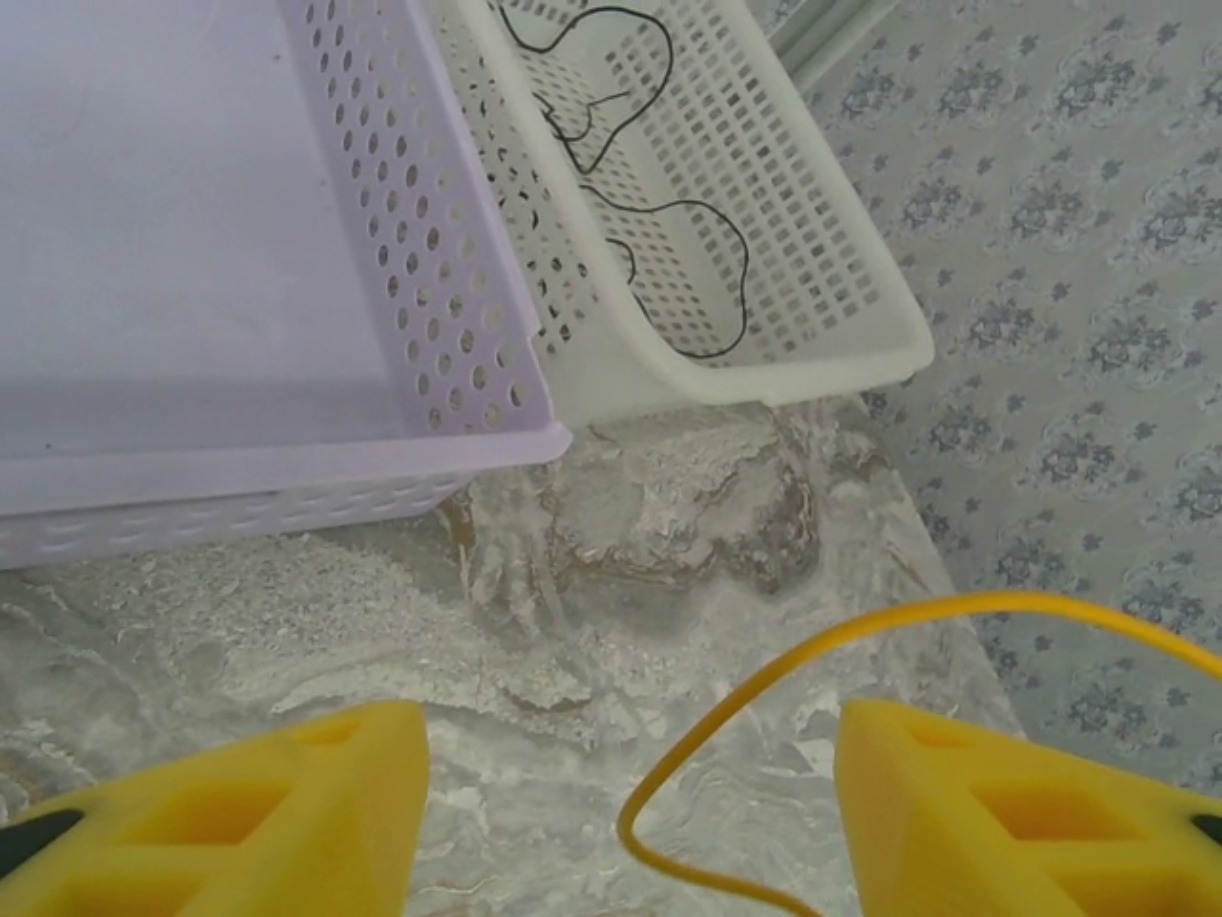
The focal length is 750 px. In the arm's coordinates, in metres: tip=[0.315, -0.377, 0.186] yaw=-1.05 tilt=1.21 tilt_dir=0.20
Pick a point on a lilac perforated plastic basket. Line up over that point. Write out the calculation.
Lilac perforated plastic basket: at (451, 304)
Going straight down, the gripper lands at: (225, 883)
Gap right in the picture ~ 0.005 m
Gap up in the picture ~ 0.178 m
Picture right, in the arm's axes = (cos(yaw), sin(yaw)) = (cos(-1.05), sin(-1.05)) = (0.498, -0.867)
Picture up, in the arm's axes = (-sin(yaw), cos(yaw)) = (0.867, 0.498)
Move = gap right * picture right + gap up * picture up = 0.005 * (0.498, -0.867) + 0.178 * (0.867, 0.498) = (0.157, 0.084) m
Target = tip + move = (0.315, -0.377) + (0.157, 0.084) = (0.472, -0.293) m
Distance to move = sqrt(0.157**2 + 0.084**2) = 0.178 m
Already lined up (within 0.02 m)? 0.178 >= 0.02, so no
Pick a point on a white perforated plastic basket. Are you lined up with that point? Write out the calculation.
White perforated plastic basket: at (841, 318)
Going straight down, the gripper lands at: (225, 883)
Gap right in the picture ~ 0.231 m
Gap up in the picture ~ 0.308 m
Picture right, in the arm's axes = (cos(yaw), sin(yaw)) = (cos(-1.05), sin(-1.05)) = (0.498, -0.867)
Picture up, in the arm's axes = (-sin(yaw), cos(yaw)) = (0.867, 0.498)
Move = gap right * picture right + gap up * picture up = 0.231 * (0.498, -0.867) + 0.308 * (0.867, 0.498) = (0.382, -0.047) m
Target = tip + move = (0.315, -0.377) + (0.382, -0.047) = (0.697, -0.424) m
Distance to move = sqrt(0.382**2 + (-0.047)**2) = 0.385 m
Lined up (within 0.02 m)? 0.385 >= 0.02, so no
